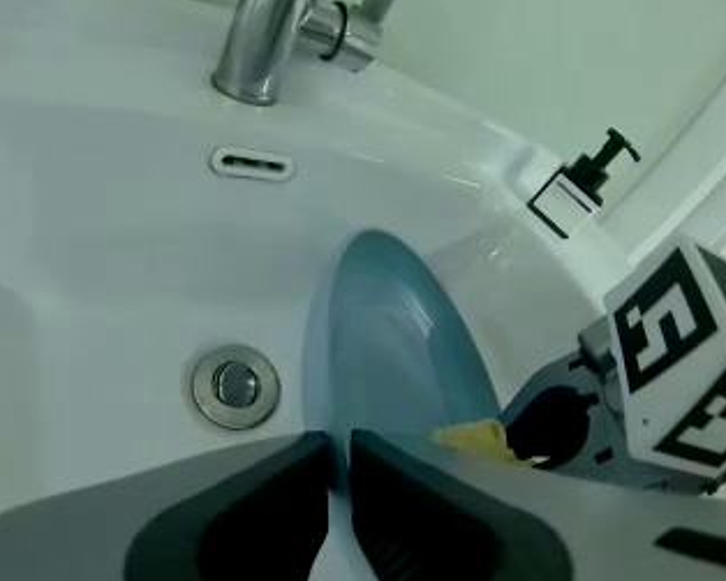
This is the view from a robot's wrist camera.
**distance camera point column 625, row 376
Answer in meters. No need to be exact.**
about 0.14 m

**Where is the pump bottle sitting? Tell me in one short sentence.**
The pump bottle is on the rim of the sink, near the wall.

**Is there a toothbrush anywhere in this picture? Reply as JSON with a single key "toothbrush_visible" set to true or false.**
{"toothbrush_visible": false}

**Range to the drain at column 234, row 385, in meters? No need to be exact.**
about 0.23 m

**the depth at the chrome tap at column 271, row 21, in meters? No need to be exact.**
about 0.17 m

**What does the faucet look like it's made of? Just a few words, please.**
Shiny chrome metal

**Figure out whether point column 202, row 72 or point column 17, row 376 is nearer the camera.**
point column 17, row 376

